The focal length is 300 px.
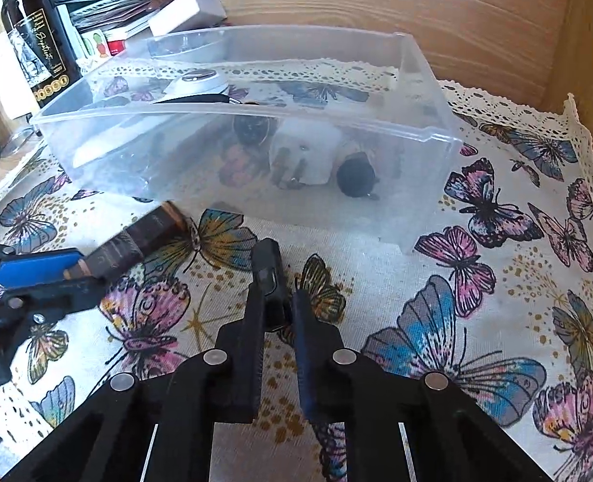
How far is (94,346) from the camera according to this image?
121mm

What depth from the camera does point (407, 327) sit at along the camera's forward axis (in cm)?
13.0

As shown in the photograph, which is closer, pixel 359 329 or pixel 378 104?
pixel 359 329

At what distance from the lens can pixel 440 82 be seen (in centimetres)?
24.4

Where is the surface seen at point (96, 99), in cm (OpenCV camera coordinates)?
(-16.7, -11.9, 19.0)

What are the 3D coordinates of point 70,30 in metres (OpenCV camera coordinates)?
(-0.270, -0.255, 0.212)

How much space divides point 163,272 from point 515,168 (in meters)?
0.266

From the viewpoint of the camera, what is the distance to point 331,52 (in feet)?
0.756

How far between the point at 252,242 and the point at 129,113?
93mm

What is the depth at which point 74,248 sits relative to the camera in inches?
5.43

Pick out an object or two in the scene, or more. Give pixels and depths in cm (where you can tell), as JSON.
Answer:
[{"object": "counter", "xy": [524, 294], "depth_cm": 13.1}, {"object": "clear bin", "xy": [428, 178]}, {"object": "small black adapter", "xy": [266, 265], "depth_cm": 13.8}]

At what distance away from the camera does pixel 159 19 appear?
25.1 cm

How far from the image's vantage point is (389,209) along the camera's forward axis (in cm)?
13.9

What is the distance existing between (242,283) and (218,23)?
0.337 m

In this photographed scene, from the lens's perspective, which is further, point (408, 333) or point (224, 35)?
point (224, 35)

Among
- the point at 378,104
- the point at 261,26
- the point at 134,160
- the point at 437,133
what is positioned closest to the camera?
the point at 437,133

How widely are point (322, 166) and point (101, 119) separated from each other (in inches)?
4.74

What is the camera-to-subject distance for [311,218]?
0.159 meters
